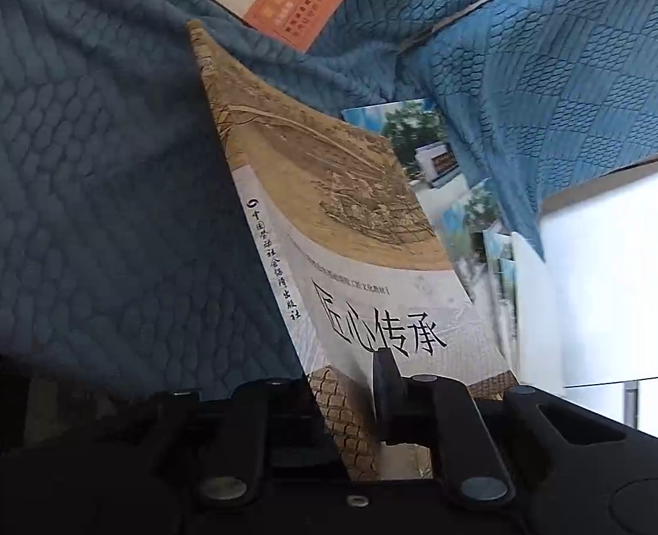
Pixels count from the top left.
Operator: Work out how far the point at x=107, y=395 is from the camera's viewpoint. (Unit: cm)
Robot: 18.3 centimetres
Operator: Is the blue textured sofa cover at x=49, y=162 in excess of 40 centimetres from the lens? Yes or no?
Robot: no
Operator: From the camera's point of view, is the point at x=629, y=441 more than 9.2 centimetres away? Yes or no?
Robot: no
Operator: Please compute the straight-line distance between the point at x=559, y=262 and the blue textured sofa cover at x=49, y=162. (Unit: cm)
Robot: 74.9 centimetres
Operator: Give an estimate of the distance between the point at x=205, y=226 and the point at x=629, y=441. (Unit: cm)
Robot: 22.0 centimetres
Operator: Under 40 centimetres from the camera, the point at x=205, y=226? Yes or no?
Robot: yes
